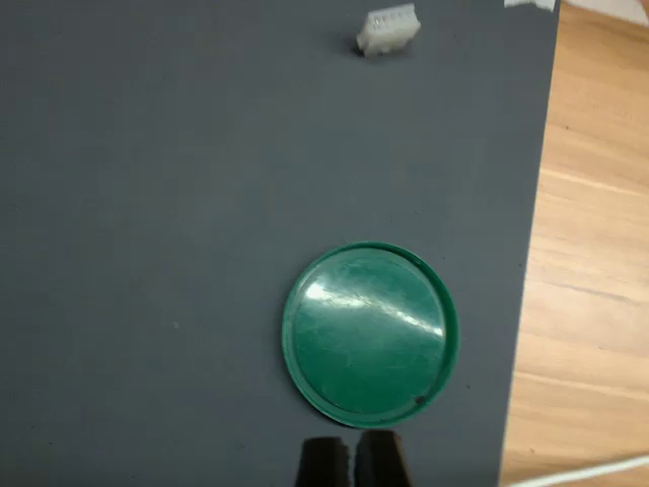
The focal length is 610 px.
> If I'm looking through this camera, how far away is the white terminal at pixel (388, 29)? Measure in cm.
30.4 cm
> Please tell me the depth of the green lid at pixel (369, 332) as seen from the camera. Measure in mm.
298 mm
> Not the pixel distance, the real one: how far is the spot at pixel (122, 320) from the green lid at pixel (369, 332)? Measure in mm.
115 mm
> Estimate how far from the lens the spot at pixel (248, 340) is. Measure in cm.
28.8 cm
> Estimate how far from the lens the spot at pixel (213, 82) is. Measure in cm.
30.6 cm
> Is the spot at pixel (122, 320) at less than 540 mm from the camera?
yep
